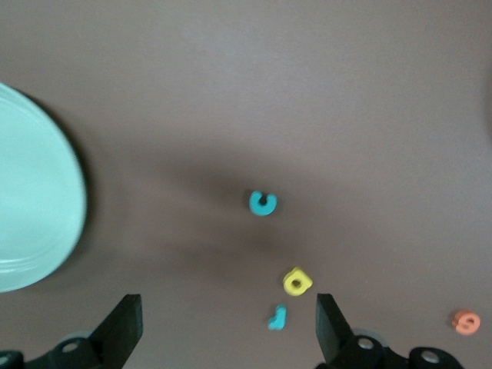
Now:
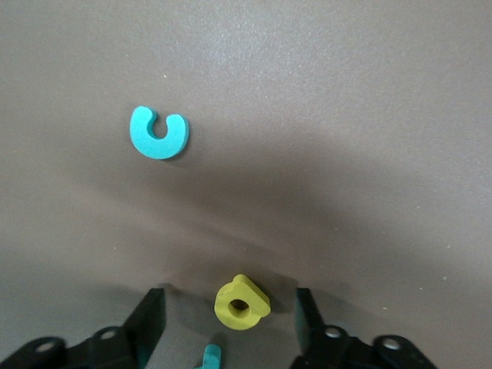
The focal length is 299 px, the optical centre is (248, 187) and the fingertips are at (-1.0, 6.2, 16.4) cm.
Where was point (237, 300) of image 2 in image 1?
[295, 280]
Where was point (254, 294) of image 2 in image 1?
[304, 276]
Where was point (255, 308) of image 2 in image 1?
[304, 284]
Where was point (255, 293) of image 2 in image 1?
[304, 275]
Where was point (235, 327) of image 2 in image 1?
[293, 294]
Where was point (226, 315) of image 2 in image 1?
[289, 288]
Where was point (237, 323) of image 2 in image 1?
[295, 292]
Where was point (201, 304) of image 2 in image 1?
[276, 282]
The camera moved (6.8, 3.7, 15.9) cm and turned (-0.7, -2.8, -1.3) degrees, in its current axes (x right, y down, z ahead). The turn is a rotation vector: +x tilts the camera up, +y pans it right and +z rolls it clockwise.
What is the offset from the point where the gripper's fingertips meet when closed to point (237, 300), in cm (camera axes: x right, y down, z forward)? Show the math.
Same point in image 1: (295, 280)
Lens distortion: small
Corrected for the turn = (295, 280) rotated by (0.7, 2.8, 1.3) degrees = (308, 278)
Disparity in x = 308 - 237 = 71 px
Pixels from centre = 308 - 248 = 60 px
Depth = (focal length × move right - pixels from centre × move ahead) / disparity = (299 × 6.8 - 60 × 15.9) / 71 = (2033.2 - 954) / 71 = 1079.2 / 71 = 15.2 cm
Right of the camera = (x - centre x) × depth / focal length = (237 - 248) × 15.2 / 299 = -0.6 cm
Down from the camera = (y - centre y) × depth / focal length = (300 - 187) × 15.2 / 299 = 5.7 cm
From the fingertips = (right, down, depth) - fingertips = (-0.6, 5.7, 15.2) - (-1.0, 6.2, 16.4) = (0.4, -0.5, -1.2) cm
Would the fingertips close on that exact spot? yes
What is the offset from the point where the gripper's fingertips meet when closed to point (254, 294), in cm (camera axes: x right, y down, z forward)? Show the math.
Same point in image 1: (304, 276)
Lens distortion: small
Corrected for the turn = (304, 276) rotated by (0.7, 2.8, 1.3) degrees = (317, 274)
Disparity in x = 317 - 254 = 63 px
Pixels from centre = 317 - 248 = 69 px
Depth = (focal length × move right - pixels from centre × move ahead) / disparity = (299 × 6.8 - 69 × 15.9) / 63 = (2033.2 - 1097.1) / 63 = 936.1 / 63 = 14.9 cm
Right of the camera = (x - centre x) × depth / focal length = (254 - 248) × 14.9 / 299 = 0.3 cm
Down from the camera = (y - centre y) × depth / focal length = (294 - 187) × 14.9 / 299 = 5.3 cm
From the fingertips = (right, down, depth) - fingertips = (0.3, 5.3, 14.9) - (-1.0, 6.2, 16.4) = (1.3, -0.9, -1.5) cm
Would the fingertips close on that exact spot? maybe
